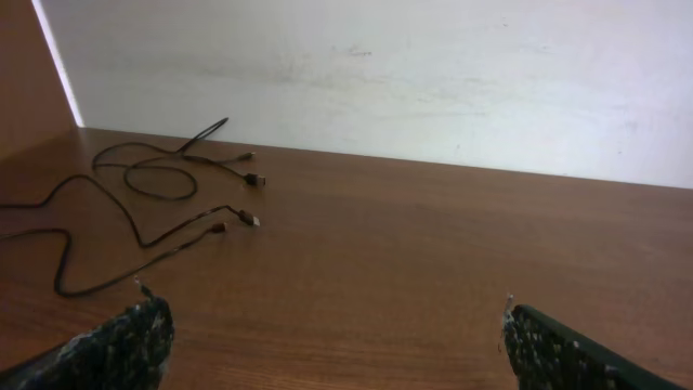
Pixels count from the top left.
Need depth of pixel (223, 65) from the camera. approximately 22.6 inches
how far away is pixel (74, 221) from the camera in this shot approximately 15.9 inches
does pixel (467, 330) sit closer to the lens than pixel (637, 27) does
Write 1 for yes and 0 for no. 1
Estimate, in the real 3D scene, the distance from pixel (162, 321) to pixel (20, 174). approximately 22.7 inches
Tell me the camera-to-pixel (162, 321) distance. approximately 3.5 inches
